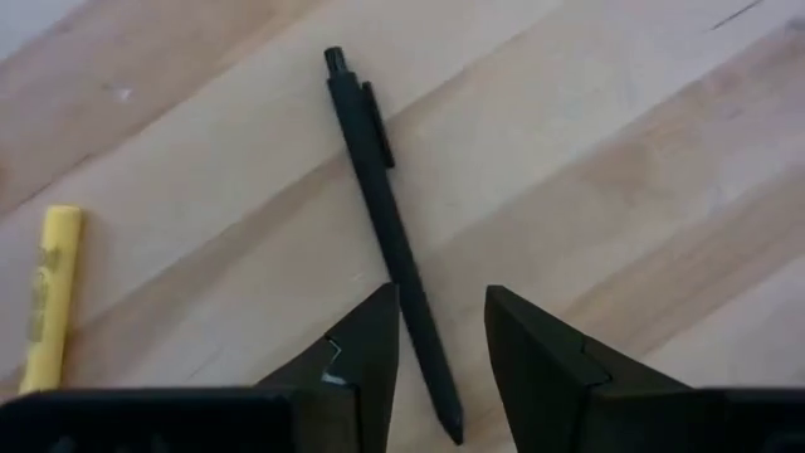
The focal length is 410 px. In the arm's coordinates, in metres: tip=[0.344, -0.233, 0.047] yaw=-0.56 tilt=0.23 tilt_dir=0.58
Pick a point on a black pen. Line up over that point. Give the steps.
Black pen: pixel (391, 227)
Going straight down, the gripper lands at: (420, 261)
Gap right in the picture: about -0.012 m
Gap up in the picture: about 0.015 m
Picture right, in the arm's axes = (cos(yaw), sin(yaw)) = (cos(-0.56), sin(-0.56)) = (0.847, -0.531)
Picture up, in the arm's axes = (-sin(yaw), cos(yaw)) = (0.531, 0.847)
Move = gap right * picture right + gap up * picture up = -0.012 * (0.847, -0.531) + 0.015 * (0.531, 0.847) = (-0.002, 0.019) m
New position = tip + move = (0.344, -0.233) + (-0.002, 0.019) = (0.342, -0.214) m
Distance to move = sqrt((-0.002)^2 + 0.019^2) = 0.019 m
Lined up already (within 0.02 m)? 0.019 < 0.02, so yes
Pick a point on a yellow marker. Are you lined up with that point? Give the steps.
Yellow marker: pixel (53, 296)
Going straight down, the gripper lands at: (420, 261)
Gap right in the picture: about -0.140 m
Gap up in the picture: about -0.011 m
Picture right, in the arm's axes = (cos(yaw), sin(yaw)) = (cos(-0.56), sin(-0.56)) = (0.847, -0.531)
Picture up, in the arm's axes = (-sin(yaw), cos(yaw)) = (0.531, 0.847)
Move = gap right * picture right + gap up * picture up = -0.140 * (0.847, -0.531) + (-0.011) * (0.531, 0.847) = (-0.124, 0.065) m
New position = tip + move = (0.344, -0.233) + (-0.124, 0.065) = (0.220, -0.168) m
Distance to move = sqrt((-0.124)^2 + 0.065^2) = 0.140 m
Lined up (within 0.02 m)? 0.140 >= 0.02, so no
